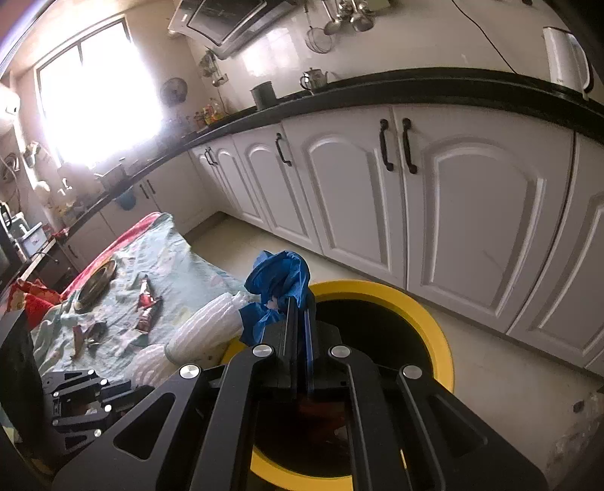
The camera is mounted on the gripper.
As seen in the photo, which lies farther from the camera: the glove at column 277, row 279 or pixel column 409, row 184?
pixel column 409, row 184
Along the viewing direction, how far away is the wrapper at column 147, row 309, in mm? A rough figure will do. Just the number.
301
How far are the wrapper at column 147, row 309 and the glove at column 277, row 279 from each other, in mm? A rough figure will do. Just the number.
290
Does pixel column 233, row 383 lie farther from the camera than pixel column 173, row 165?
no
